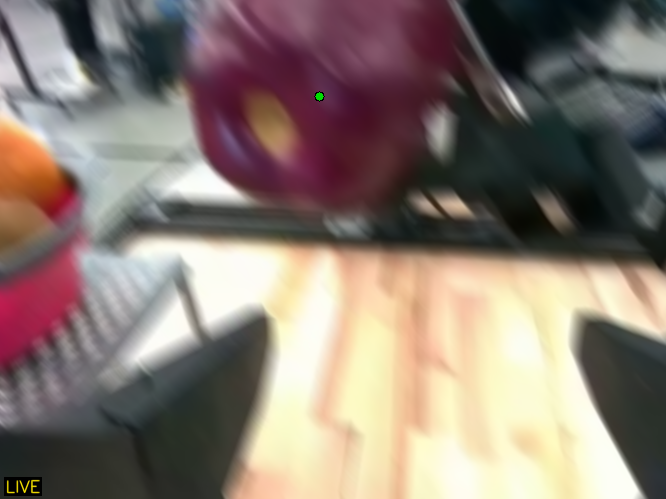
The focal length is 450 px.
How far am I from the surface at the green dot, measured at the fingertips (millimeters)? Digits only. 64
